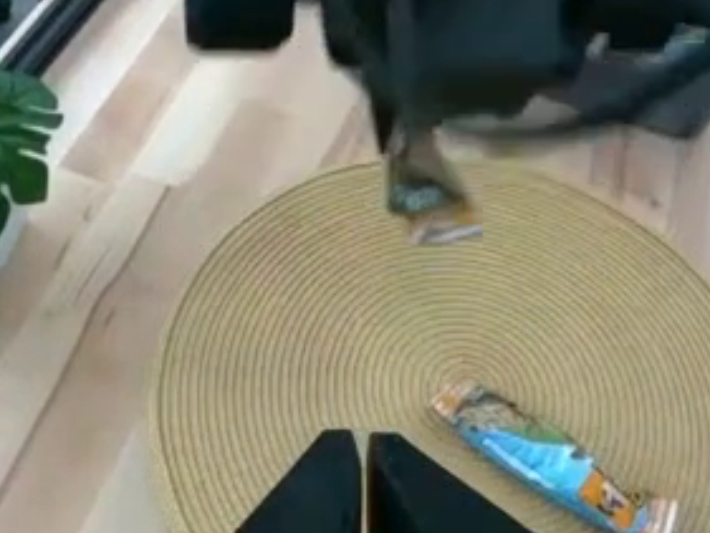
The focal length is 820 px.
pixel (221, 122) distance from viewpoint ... 57 centimetres
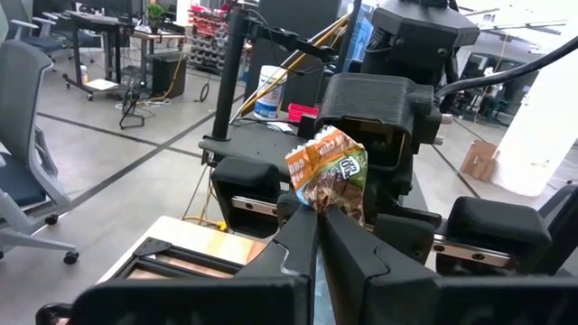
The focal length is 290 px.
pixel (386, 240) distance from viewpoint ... 15 centimetres
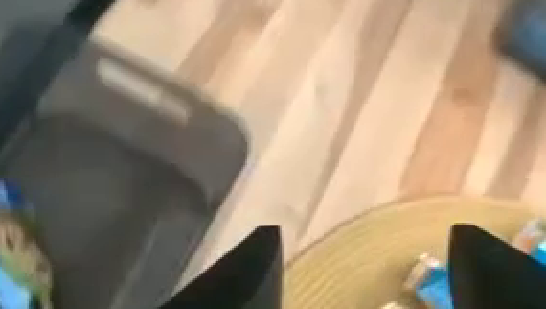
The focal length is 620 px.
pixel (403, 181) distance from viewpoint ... 42 centimetres
